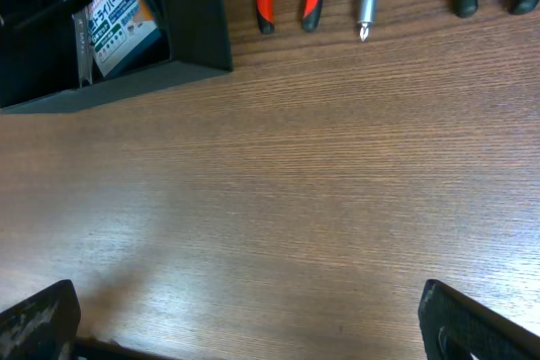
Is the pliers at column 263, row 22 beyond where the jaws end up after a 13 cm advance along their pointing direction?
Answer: Yes.
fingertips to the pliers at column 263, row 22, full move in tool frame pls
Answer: Right by 0.7 cm, up by 7.5 cm and forward by 21.4 cm.
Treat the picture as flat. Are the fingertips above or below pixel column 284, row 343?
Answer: Above.
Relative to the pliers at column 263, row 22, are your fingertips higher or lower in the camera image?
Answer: Lower.
